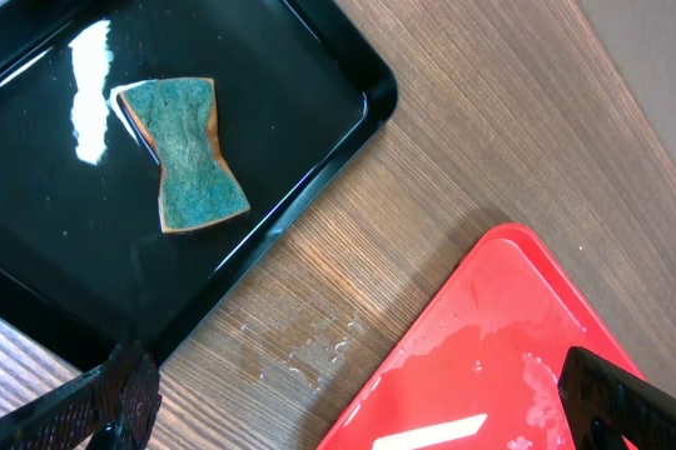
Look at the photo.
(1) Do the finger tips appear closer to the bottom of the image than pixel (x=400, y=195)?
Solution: Yes
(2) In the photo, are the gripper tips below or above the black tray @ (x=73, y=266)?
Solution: Below
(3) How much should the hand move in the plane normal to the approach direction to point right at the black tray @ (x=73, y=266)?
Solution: 7.0 in to the left; 2.4 in down
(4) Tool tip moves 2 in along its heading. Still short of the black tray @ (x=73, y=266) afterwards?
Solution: Yes
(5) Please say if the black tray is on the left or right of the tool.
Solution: left
